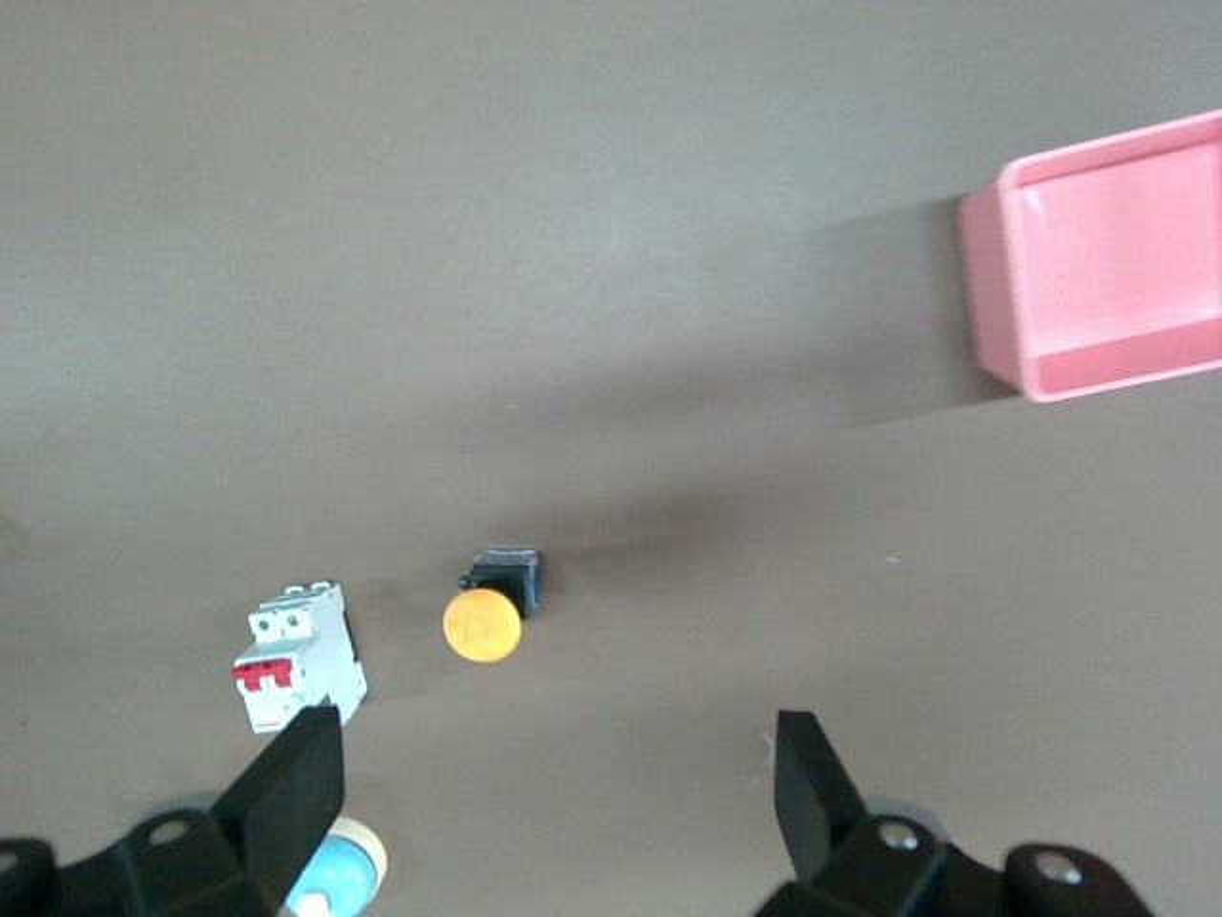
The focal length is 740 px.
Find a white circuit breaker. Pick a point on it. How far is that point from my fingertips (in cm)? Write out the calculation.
Where the fingertips would meet: pixel (567, 730), depth ≈ 16.4 cm
White circuit breaker: pixel (298, 663), depth ≈ 39.6 cm
Ahead = object depth − fingertip depth = 39.6 − 16.4 = 23.2 cm
Right of the fingertips ≈ -16.0 cm
Down from the fingertips ≈ 4.9 cm
Straight-line distance = √(ahead² + right² + down²) = √(23.2² + (-16.0)² + 4.9²) = 28.6 cm
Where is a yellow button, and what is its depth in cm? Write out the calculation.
Pixel: (482, 621)
Edges: (443, 625), (520, 625)
Apparent size = 520 − 443 = 77 px
Actual size ≈ 3.9 cm
Distance = focal length × actual size ÷ apparent size = 740 × 3.9 ÷ 77 = 37.5 cm
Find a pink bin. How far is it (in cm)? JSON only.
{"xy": [1093, 239], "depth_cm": 38.7}
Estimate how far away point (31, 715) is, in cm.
48.4
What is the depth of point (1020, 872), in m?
0.10
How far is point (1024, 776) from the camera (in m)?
0.45
